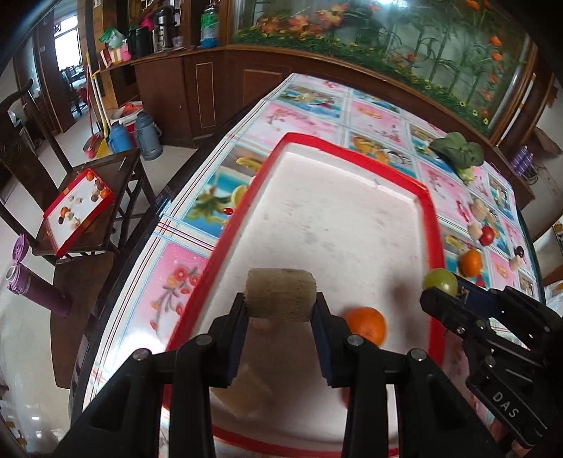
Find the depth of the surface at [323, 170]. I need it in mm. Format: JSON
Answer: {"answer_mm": 249}
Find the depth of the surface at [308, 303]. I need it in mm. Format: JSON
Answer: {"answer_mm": 104}
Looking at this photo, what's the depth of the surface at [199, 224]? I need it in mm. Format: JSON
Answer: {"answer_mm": 185}
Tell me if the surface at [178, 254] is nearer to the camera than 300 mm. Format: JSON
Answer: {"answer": true}
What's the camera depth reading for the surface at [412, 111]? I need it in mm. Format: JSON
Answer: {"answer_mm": 877}
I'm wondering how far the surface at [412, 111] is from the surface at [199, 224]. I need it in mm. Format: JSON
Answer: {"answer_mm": 1296}
